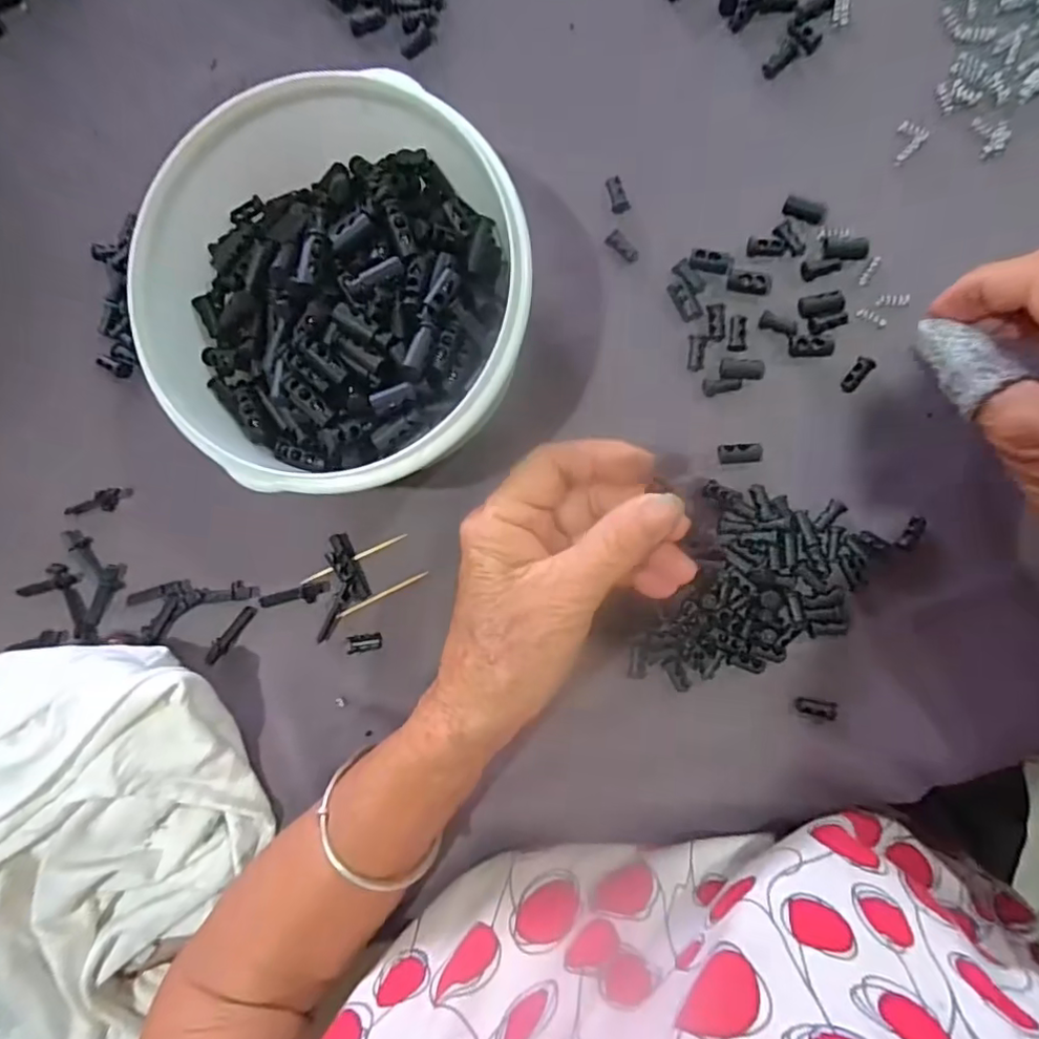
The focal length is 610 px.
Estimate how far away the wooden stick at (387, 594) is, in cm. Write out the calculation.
Opposite edges: (339, 615), (427, 573)
Real span ≈ 5.0 cm
Span in the image = √((427 - 339)² + (615 - 573)²) = 98 px
Depth = focal length × real span / span in the image = 610 × 5.0 / 98 = 31.1 cm
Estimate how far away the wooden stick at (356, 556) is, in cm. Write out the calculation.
Opposite edges: (300, 582), (405, 535)
Real span ≈ 5.9 cm
Span in the image = √((405 - 300)² + (582 - 535)²) = 115 px
Depth = focal length × real span / span in the image = 610 × 5.9 / 115 = 31.3 cm
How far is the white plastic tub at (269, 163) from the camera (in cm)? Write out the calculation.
Opposite edges: (328, 70), (328, 495)
Real span ≈ 19.0 cm
Span in the image = 495 - 70 = 425 px
Depth = focal length × real span / span in the image = 610 × 19.0 / 425 = 27.3 cm
